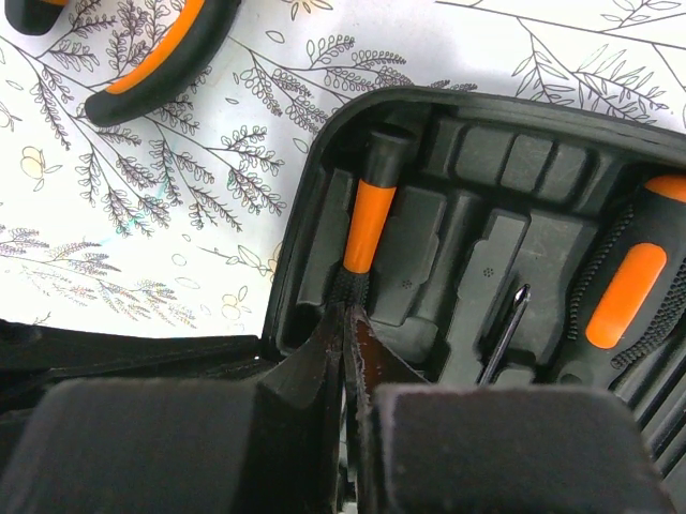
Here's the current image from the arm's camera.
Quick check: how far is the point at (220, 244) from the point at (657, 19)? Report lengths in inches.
6.7

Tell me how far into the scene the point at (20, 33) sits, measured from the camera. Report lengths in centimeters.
13.9

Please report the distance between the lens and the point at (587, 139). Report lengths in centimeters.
12.6

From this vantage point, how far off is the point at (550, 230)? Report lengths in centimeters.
14.0

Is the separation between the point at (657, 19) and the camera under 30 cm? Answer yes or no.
Yes

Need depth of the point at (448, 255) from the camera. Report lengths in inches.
5.6

